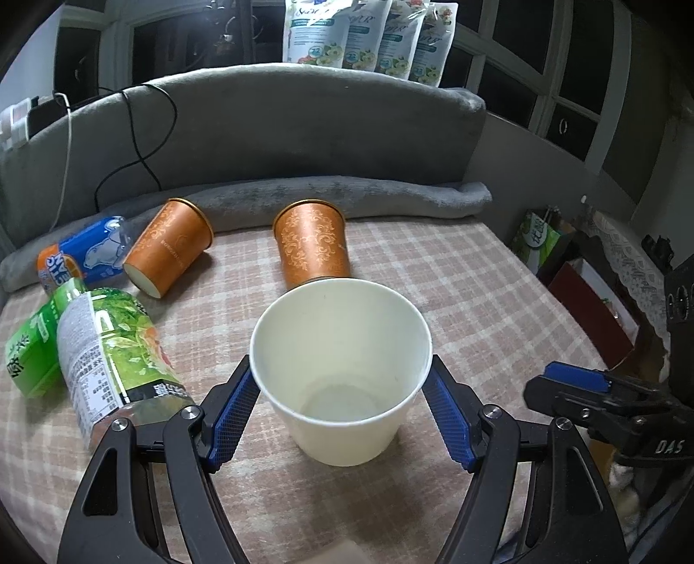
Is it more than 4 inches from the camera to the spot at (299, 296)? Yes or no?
yes
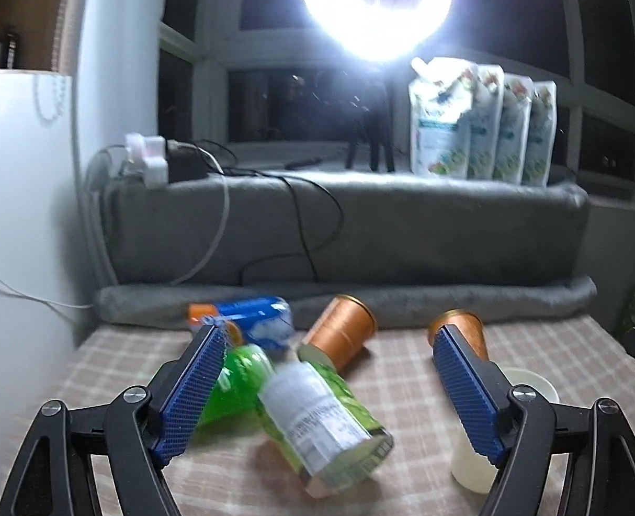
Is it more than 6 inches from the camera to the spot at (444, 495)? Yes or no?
yes
